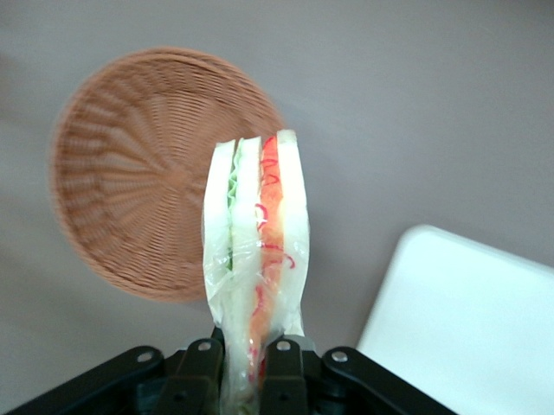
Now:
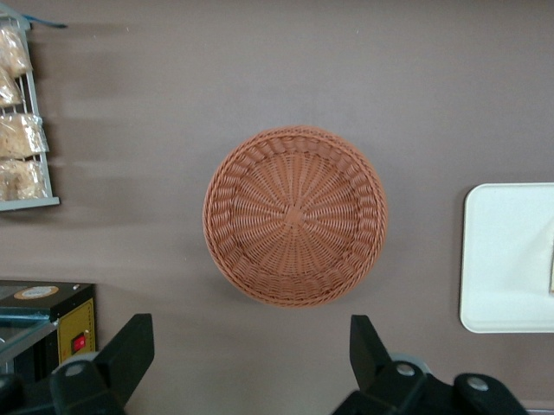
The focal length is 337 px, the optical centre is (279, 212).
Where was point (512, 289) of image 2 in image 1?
[419, 373]
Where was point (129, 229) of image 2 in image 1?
out of view
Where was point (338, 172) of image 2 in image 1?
hidden
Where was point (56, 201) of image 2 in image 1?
out of view
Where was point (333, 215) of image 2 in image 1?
hidden
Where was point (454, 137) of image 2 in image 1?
[415, 154]
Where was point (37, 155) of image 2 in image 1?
out of view
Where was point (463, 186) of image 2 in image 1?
[406, 220]
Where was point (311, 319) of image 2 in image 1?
[159, 316]
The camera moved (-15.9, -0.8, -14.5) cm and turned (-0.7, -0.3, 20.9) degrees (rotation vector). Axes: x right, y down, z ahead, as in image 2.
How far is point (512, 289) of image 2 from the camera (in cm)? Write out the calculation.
Match in image 1: (419, 373)
Lens distortion: small
Corrected for the turn = (419, 373) rotated by (0.7, 0.3, -20.9) degrees = (468, 308)
Parallax in x = 468 - 512 = -44 px
Pixels from centre = 468 - 279 = 189 px
Depth = (focal length * move right - pixels from centre * move ahead) / parallax = (337 * (-15.9) - 189 * (-14.5)) / (-44) = (-5358.3 - (-2740.5)) / (-44) = -2617.8 / (-44) = 59.5 cm
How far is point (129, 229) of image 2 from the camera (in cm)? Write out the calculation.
Match in image 1: out of view, so can't triangulate
Estimated depth ~ 60.4 cm
